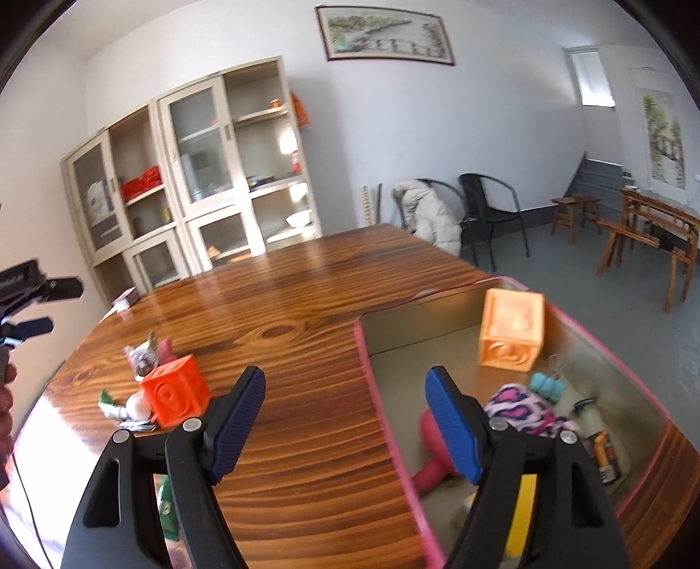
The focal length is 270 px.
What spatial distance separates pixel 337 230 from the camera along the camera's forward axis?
2071 millimetres

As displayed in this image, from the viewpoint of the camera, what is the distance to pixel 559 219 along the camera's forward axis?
230.7 centimetres

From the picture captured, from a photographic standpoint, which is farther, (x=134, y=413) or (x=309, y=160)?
(x=309, y=160)

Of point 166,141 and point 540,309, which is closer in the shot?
point 540,309

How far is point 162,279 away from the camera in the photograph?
1.56 m

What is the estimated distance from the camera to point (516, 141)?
6.823 feet

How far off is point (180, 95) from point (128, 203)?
30.29 inches

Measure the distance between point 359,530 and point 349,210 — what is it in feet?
6.82

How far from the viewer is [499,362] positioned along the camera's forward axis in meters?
0.22

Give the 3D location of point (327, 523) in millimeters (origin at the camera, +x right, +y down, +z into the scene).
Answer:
(-11, 152, 136)

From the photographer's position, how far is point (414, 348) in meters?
0.28

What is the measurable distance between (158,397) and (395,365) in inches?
9.53

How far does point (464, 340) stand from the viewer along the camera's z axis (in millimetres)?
272

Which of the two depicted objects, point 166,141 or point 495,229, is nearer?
point 166,141

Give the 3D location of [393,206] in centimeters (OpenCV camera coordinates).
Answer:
(39.4, -74.2, 204.4)

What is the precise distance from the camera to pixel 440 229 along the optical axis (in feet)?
5.51

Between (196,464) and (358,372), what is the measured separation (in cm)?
22.3
